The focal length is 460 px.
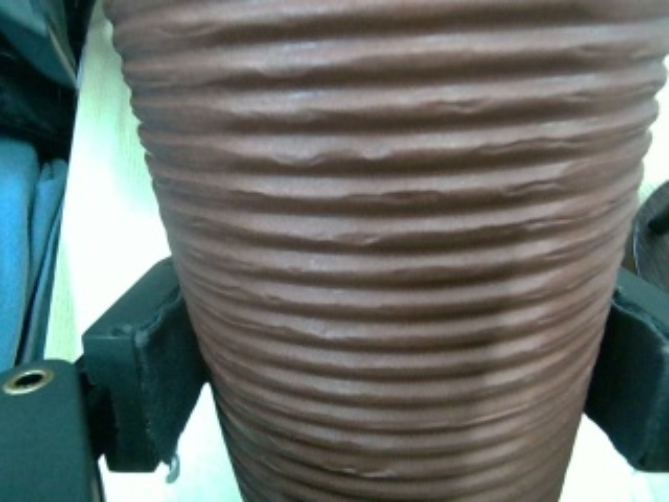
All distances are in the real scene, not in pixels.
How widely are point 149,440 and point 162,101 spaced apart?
0.049m

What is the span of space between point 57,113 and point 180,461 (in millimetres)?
236

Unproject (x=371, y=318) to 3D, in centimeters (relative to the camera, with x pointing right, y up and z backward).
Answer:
(0.4, -0.7, -4.8)

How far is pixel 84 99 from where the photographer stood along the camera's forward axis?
27.0cm

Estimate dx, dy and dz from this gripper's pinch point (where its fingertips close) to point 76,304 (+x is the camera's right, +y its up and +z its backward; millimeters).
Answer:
(-125, -17, -90)

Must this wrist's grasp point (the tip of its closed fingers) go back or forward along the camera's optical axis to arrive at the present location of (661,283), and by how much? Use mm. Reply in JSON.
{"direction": "forward", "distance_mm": 53}

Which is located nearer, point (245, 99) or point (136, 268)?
point (245, 99)

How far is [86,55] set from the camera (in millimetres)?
292

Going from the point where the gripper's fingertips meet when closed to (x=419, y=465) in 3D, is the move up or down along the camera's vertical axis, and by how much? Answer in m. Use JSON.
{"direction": "down", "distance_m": 0.020}

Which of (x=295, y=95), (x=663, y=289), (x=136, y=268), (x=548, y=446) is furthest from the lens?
(x=136, y=268)

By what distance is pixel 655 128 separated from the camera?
214mm

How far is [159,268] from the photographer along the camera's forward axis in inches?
3.31

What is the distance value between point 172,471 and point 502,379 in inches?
5.71

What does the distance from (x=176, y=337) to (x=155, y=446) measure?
0.016m

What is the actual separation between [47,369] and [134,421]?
1.4cm

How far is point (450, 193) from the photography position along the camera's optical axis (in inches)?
1.69

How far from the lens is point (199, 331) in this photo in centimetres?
6.7

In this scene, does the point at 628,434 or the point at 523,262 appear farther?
the point at 628,434

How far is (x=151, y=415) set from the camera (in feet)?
0.221

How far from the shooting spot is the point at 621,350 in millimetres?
71

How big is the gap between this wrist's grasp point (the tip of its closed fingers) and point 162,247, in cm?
13.4

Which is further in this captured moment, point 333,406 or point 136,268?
point 136,268

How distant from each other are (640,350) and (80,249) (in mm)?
224

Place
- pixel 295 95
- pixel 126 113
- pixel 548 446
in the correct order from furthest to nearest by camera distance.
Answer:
pixel 126 113
pixel 548 446
pixel 295 95

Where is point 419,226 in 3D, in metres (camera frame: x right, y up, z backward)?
(0.008, 0.002, -0.044)

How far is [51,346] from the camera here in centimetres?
19.3

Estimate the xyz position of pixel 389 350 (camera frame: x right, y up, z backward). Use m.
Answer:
(0.006, -0.011, -0.049)
